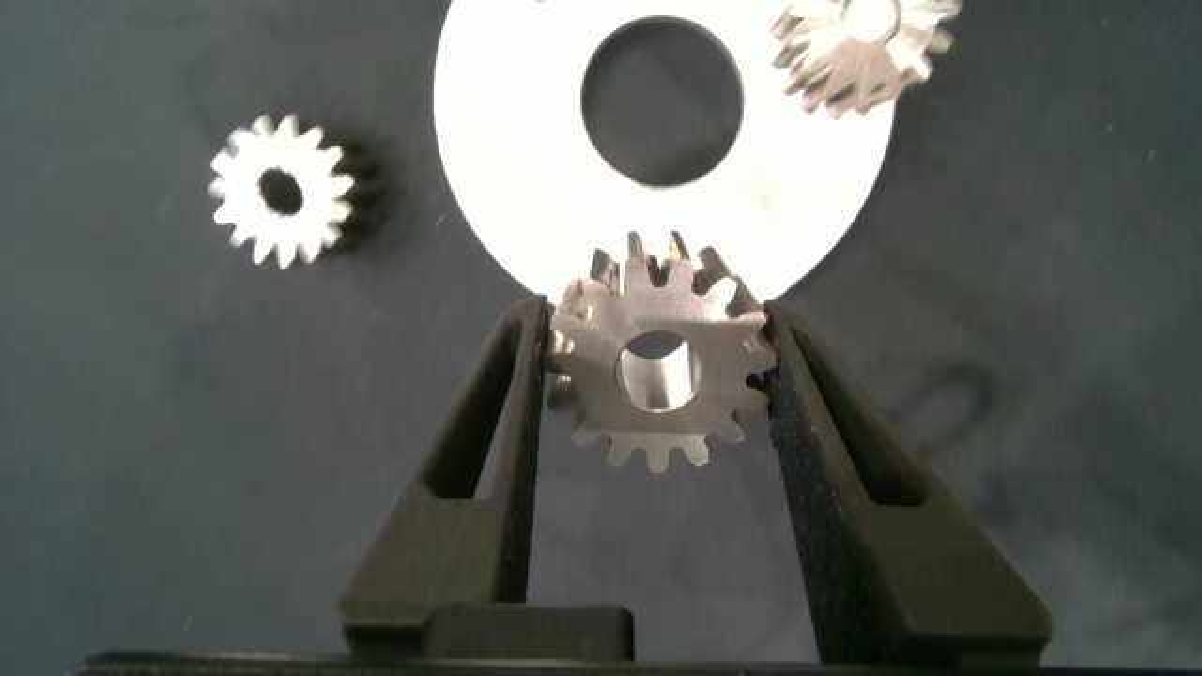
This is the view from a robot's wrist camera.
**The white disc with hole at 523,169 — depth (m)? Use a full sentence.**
From the viewpoint of this photo, the white disc with hole at 523,169 is 0.190 m away.

